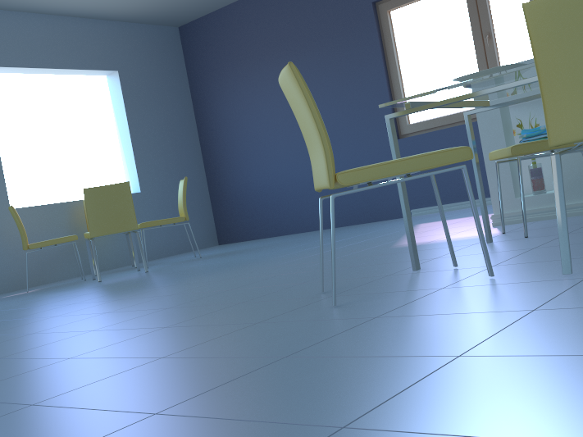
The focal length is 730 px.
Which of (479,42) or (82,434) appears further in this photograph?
(479,42)

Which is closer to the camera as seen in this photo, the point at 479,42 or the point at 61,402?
the point at 61,402

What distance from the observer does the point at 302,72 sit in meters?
7.20

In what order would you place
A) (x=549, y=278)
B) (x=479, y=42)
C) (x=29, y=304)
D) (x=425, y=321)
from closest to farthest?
(x=425, y=321) → (x=549, y=278) → (x=29, y=304) → (x=479, y=42)

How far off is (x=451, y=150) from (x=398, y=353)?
87cm

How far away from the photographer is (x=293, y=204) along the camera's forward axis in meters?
7.48

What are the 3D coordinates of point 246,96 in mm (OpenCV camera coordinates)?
(-478, -1291, 7687)

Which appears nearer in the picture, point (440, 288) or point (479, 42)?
point (440, 288)

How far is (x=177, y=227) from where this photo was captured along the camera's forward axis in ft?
25.5

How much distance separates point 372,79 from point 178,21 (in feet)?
8.18

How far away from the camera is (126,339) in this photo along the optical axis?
214 cm

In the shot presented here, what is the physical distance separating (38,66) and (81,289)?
9.14 ft

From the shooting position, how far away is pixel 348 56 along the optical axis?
685 centimetres

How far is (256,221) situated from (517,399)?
6.90m

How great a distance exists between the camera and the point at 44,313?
3510 mm

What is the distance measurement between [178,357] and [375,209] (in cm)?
530

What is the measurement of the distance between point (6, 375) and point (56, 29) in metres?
5.70

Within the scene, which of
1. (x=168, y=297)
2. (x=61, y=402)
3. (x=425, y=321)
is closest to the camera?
(x=61, y=402)

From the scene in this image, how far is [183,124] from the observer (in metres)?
8.04

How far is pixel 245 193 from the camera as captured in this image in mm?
7871

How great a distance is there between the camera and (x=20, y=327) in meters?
3.06

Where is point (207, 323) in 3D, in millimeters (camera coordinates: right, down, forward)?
(-252, 315, 2176)

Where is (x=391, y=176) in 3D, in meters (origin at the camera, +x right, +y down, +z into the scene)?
(0.29, -0.12, 2.09)
